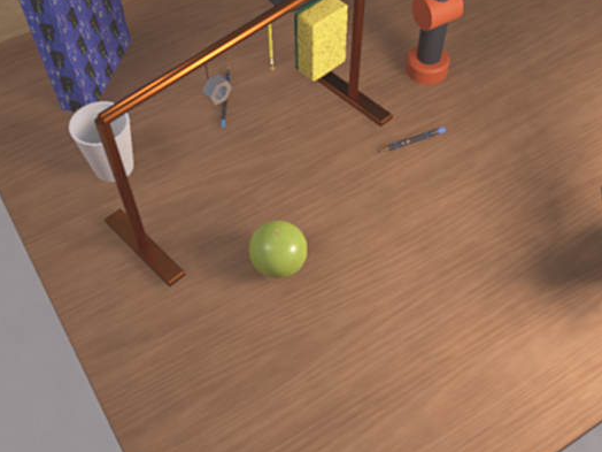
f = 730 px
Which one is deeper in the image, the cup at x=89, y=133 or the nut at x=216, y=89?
It's the cup.
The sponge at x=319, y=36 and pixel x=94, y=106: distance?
roughly 370 millimetres
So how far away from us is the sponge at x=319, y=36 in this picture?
It's 1012 millimetres away.
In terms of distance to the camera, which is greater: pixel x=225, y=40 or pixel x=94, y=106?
pixel x=94, y=106
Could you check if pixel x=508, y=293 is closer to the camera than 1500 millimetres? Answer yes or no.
yes
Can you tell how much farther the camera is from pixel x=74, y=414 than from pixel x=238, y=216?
657 millimetres.
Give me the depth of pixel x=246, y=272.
Around 1067 millimetres.
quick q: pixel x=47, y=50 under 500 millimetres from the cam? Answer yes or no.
no
